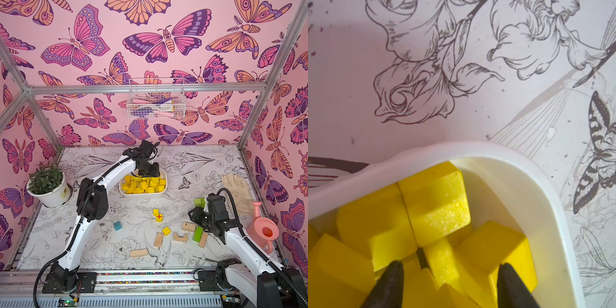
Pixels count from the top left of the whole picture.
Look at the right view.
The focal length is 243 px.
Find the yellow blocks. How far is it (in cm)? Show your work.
Pixel: (436, 204)
Edge pixels: (407, 213), (466, 193)
Size in the image = sqrt((466 - 407)^2 + (213 - 193)^2) = 62 px
Physical size ≈ 2.9 cm
Depth = focal length * physical size / size in the image = 243 * 2.9 / 62 = 11.4 cm
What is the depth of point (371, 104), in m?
0.133
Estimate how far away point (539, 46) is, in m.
0.168
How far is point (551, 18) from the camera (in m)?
0.169
